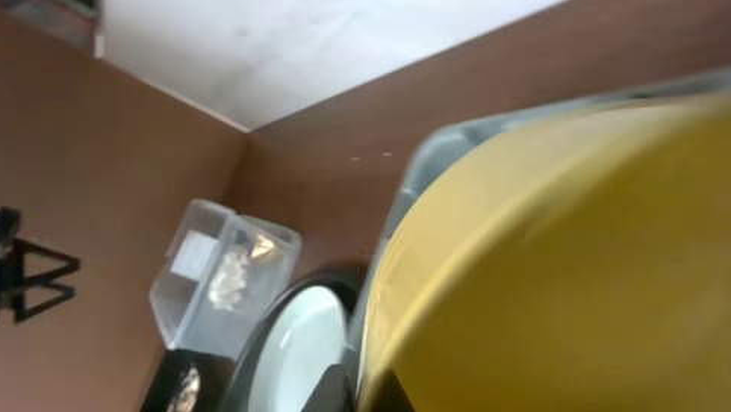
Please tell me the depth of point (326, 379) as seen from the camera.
8.5 cm from the camera.

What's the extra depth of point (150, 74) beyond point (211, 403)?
Point (150, 74) is 39.2 cm farther back.

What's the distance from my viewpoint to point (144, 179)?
Looks like 110.8 cm.

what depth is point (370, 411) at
Approximately 7.4 cm.

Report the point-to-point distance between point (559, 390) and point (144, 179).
Roughly 112.9 cm in a straight line.

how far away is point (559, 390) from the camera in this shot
Its depth is about 13.3 cm.

